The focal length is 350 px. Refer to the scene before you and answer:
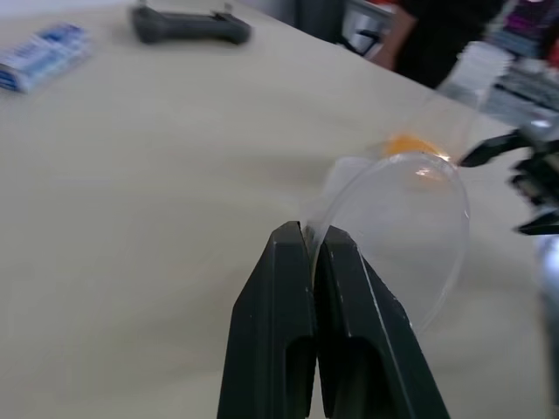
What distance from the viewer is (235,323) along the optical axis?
0.064 m

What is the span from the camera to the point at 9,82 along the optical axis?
0.390 m

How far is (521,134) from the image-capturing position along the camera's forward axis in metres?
0.304

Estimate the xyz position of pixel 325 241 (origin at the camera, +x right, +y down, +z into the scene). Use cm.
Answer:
(1.0, 0.7, 7.8)

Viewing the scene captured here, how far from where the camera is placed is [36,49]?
1.338 ft

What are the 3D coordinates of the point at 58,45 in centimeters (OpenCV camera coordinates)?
(-28.3, -21.4, 43.4)

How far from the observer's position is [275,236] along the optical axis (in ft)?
0.258

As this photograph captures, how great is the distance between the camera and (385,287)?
0.068 metres

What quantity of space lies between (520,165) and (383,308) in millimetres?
316

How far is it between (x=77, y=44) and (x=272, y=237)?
1.717 ft

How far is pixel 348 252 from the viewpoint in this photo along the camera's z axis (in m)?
0.074

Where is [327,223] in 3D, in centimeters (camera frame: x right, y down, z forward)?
(1.2, 0.3, 8.5)

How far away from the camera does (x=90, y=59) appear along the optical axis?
477 mm

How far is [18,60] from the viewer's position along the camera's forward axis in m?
0.397
